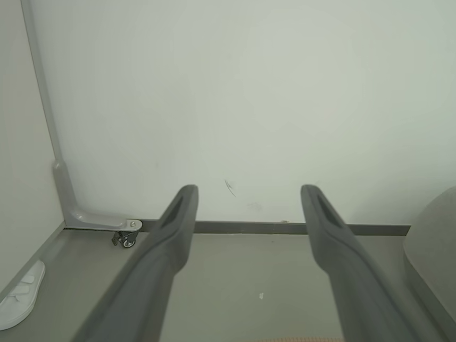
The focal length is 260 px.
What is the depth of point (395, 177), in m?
0.782
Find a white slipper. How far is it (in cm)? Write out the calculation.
Position in the image: (12, 311)
Edges: (11, 291), (32, 309)
Size in the image = √((32 − 11)² + (309 − 291)²) = 28 px
True size ≈ 5.5 cm
Depth = focal length × true size ÷ size in the image = 260 × 5.5 ÷ 28 = 51.1 cm
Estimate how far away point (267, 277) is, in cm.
67.6
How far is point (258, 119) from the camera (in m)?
0.660
